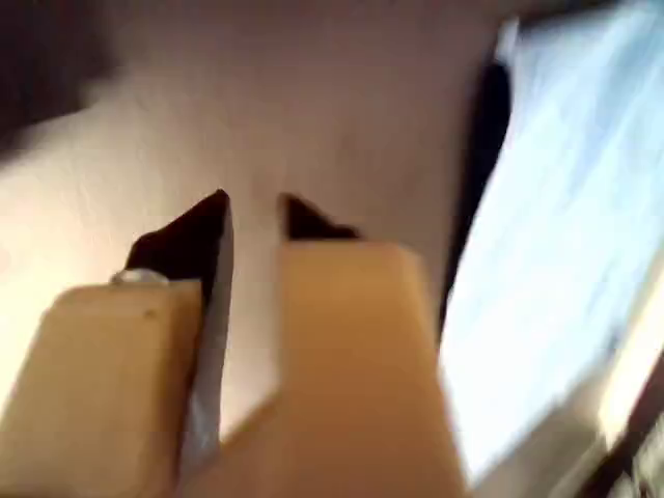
Is the surface at <200, 151> at a shallower depth than the surface at <654, 416>?
A. No
B. Yes
Answer: B
Measure the straight-line distance from the surface at <654, 416> to the surface at <131, 101>.
A. 0.90 m
B. 1.33 m
Answer: A
What's the camera's distance to the surface at <131, 101>?
A. 0.06 m
B. 0.10 m
Answer: B
How far off is the surface at <310, 42> from whoever took this picture?
A. 0.12 m
B. 0.03 m
C. 0.22 m
D. 0.06 m
Answer: A
Find out if the surface at <89, 184> is farther than 0.22 m from the camera
A. No
B. Yes
Answer: A
Estimate depth: the surface at <200, 147>.
A. 1.22 m
B. 0.55 m
C. 0.12 m
D. 0.25 m
Answer: C
I'm checking: the surface at <115, 215> further than 0.19 m from the camera?
A. Yes
B. No
Answer: B
what's the real distance the surface at <200, 147> to the surface at <310, 42>
A. 0.03 m
B. 0.02 m
Answer: A
